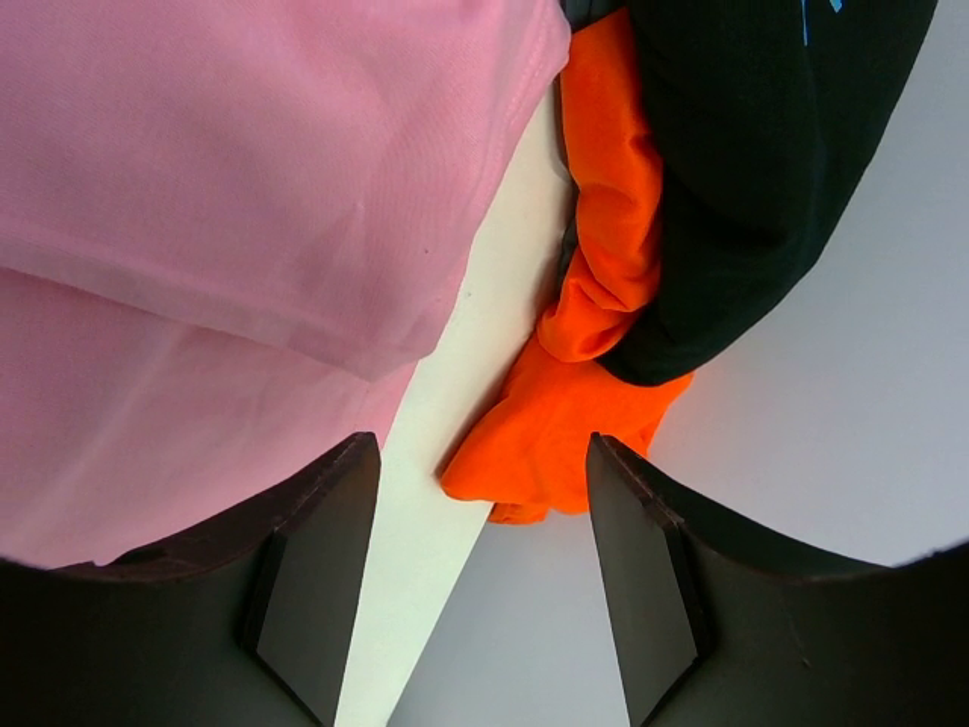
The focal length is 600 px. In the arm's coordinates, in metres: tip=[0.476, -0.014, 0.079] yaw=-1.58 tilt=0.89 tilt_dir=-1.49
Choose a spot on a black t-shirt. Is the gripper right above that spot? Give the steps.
Black t-shirt: pixel (741, 167)
Going straight down, the gripper lands at: (365, 369)
Offset right in the image: about 0.131 m
Offset up in the image: about 0.023 m
Image right, in the arm's axes = (cos(yaw), sin(yaw)) = (cos(-1.58), sin(-1.58)) = (-0.009, -1.000)
Image up, in the arm's axes = (-sin(yaw), cos(yaw)) = (1.000, -0.009)
Move = offset right * image right + offset up * image up = 0.131 * (-0.009, -1.000) + 0.023 * (1.000, -0.009) = (0.022, -0.131) m
New position = tip + move = (0.476, -0.014) + (0.022, -0.131) = (0.498, -0.145) m
Length of the move = sqrt(0.022^2 + (-0.131)^2) = 0.133 m
Lined up (within 0.02 m)? 0.133 >= 0.02, so no
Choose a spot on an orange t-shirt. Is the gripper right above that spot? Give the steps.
Orange t-shirt: pixel (582, 409)
Going straight down, the gripper lands at: (365, 369)
Offset right in the image: about 0.116 m
Offset up in the image: about -0.117 m
Image right, in the arm's axes = (cos(yaw), sin(yaw)) = (cos(-1.58), sin(-1.58)) = (-0.009, -1.000)
Image up, in the arm's axes = (-sin(yaw), cos(yaw)) = (1.000, -0.009)
Move = offset right * image right + offset up * image up = 0.116 * (-0.009, -1.000) + (-0.117) * (1.000, -0.009) = (-0.118, -0.115) m
New position = tip + move = (0.476, -0.014) + (-0.118, -0.115) = (0.358, -0.129) m
Length of the move = sqrt((-0.118)^2 + (-0.115)^2) = 0.165 m
Lined up (within 0.02 m)? 0.165 >= 0.02, so no
